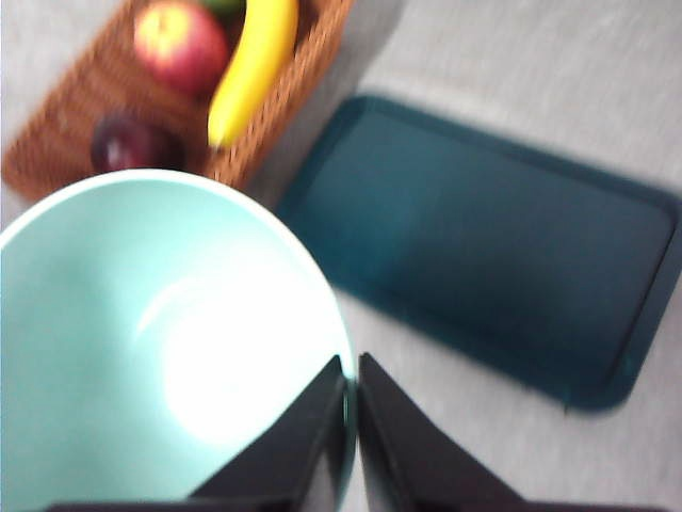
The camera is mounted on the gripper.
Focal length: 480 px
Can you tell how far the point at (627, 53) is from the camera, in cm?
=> around 35.7 cm
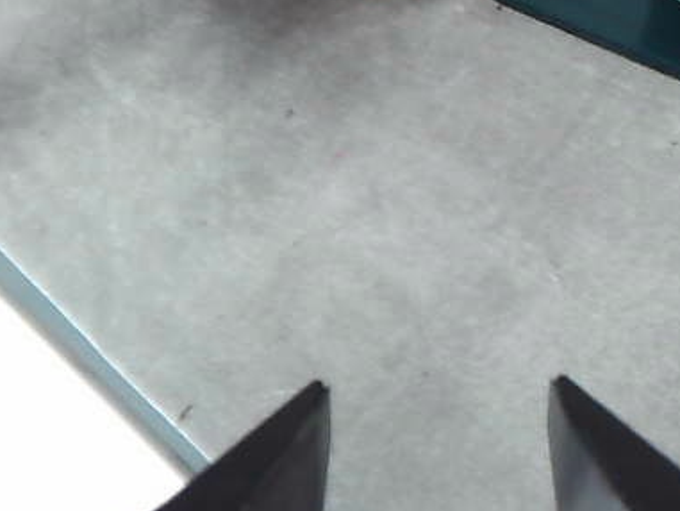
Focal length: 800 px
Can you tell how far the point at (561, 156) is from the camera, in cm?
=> around 34.4 cm
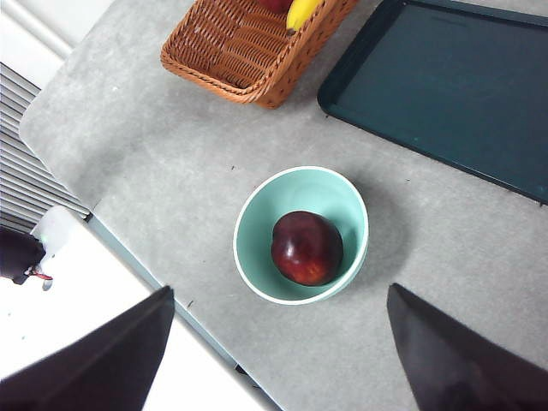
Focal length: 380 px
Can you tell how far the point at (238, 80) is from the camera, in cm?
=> around 48.5 cm
